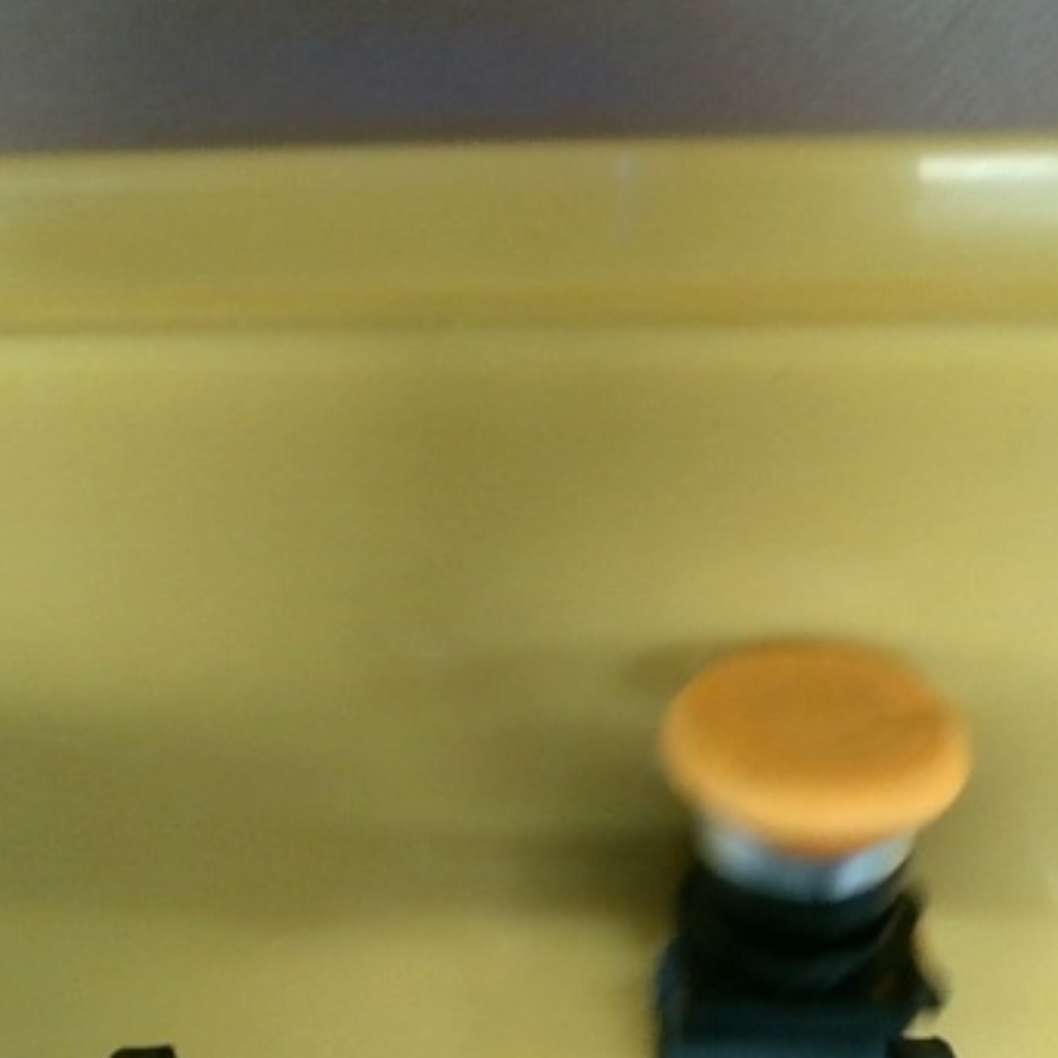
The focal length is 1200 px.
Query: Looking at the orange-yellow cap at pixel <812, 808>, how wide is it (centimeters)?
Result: 4.0 cm.
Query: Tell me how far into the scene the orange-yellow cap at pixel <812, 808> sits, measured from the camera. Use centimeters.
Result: 14.7 cm.
